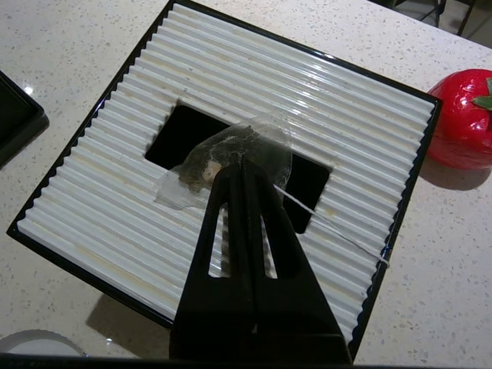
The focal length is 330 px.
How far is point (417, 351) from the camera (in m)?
0.248
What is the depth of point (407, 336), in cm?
25.1
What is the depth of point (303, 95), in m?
0.143
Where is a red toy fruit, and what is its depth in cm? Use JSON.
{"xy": [479, 120], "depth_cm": 24.0}
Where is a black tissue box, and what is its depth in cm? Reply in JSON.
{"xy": [131, 204], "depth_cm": 12.9}
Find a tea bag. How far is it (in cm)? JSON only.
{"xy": [239, 146], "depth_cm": 12.8}
